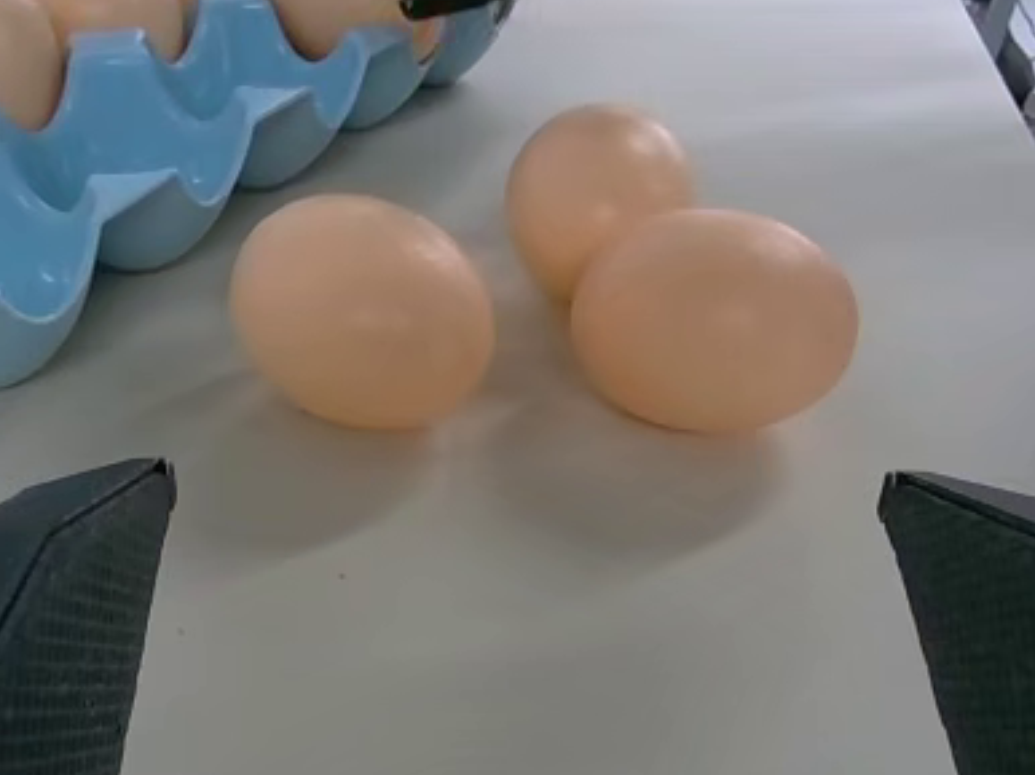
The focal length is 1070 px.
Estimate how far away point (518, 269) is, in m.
0.24
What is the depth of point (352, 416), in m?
0.19
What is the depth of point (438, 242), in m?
0.18
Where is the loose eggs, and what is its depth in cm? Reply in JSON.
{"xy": [363, 309], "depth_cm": 17.8}
